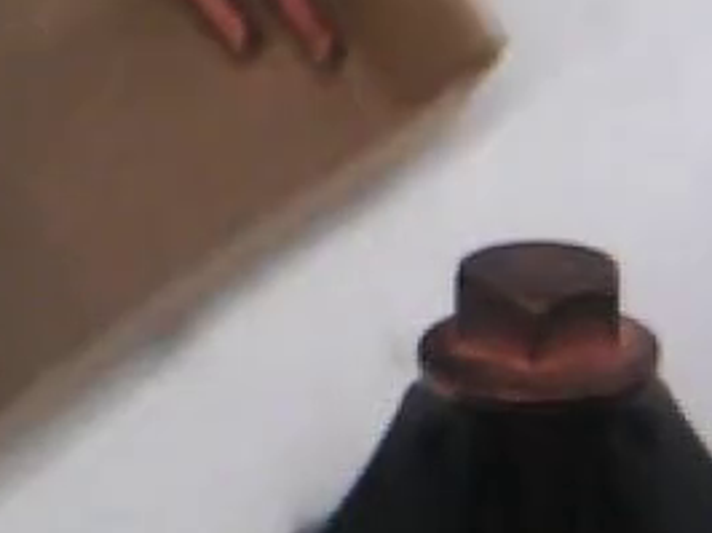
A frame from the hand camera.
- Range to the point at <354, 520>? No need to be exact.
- 0.09 meters
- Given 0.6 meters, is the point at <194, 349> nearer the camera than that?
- Yes
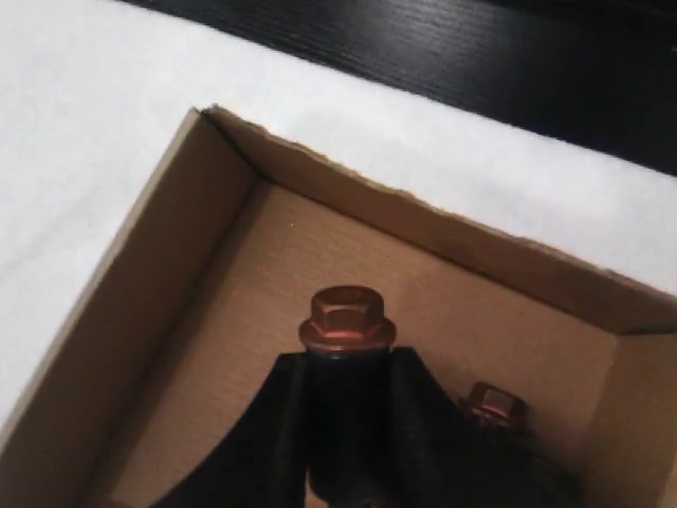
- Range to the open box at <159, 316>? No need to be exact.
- 0.18 meters
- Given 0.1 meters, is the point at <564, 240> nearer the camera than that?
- No
